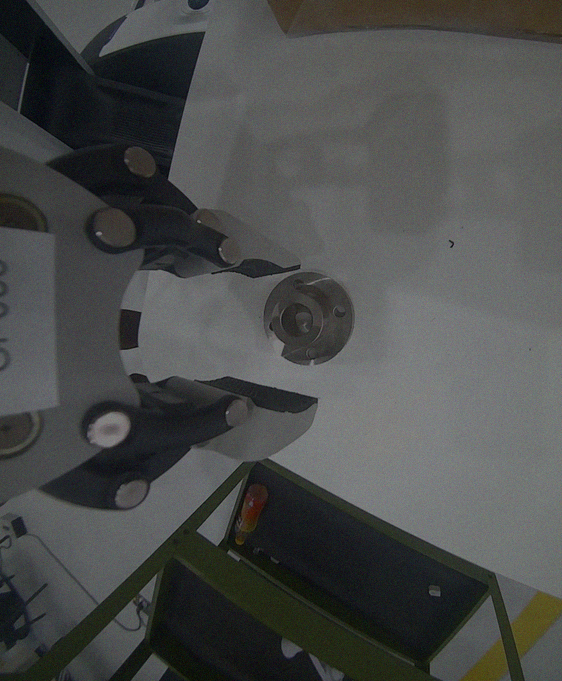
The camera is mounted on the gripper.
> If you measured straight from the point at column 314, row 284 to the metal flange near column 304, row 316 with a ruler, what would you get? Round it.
2cm
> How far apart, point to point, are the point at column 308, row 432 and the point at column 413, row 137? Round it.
18cm
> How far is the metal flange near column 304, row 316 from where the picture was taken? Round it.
16cm
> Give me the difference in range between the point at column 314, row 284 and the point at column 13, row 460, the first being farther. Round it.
11cm
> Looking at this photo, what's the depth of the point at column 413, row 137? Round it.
13cm
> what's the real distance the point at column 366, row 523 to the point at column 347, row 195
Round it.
81cm
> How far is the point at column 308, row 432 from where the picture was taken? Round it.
17cm
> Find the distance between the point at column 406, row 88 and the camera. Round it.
13cm
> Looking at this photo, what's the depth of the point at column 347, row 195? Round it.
15cm
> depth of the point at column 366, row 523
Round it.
69cm
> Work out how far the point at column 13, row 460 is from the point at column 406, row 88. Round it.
22cm
